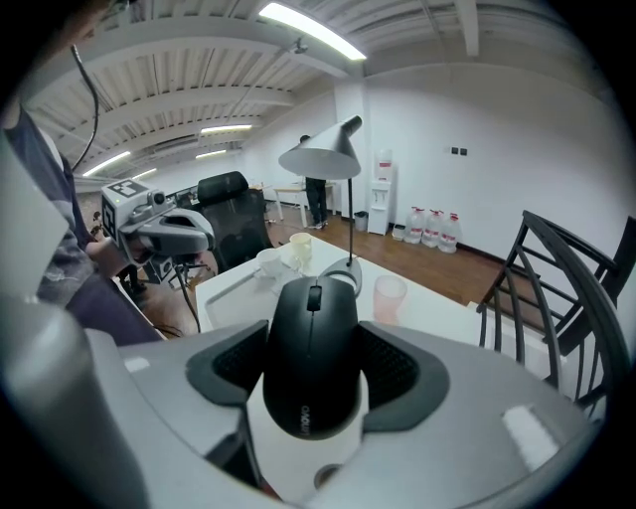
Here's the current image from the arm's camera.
- How far into the scene is the spot at (x=328, y=115), counting from the camera?
- 2.20 m
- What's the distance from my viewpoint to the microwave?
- I can't tell, because I don't see any microwave.
